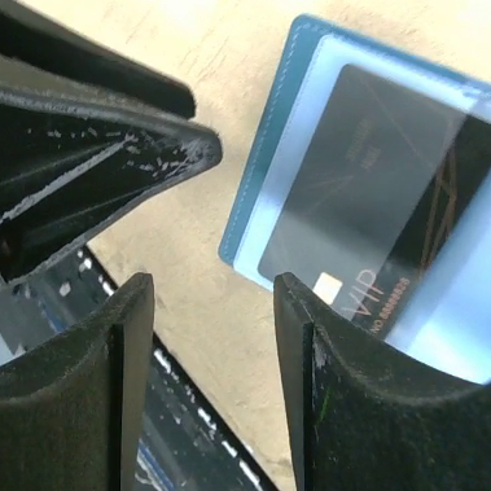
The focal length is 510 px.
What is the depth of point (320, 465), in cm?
8.2
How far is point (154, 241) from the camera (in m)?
0.264
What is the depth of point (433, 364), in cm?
16.8
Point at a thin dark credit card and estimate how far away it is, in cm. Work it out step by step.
Location: (397, 162)
Opposite edges: (299, 171), (448, 236)
Apparent span = √((448 - 299)² + (236 - 171)²) = 163 px
Actual span ≈ 5.3 cm
Distance = focal length · actual span / apparent span = 510 · 5.3 / 163 = 16.6 cm
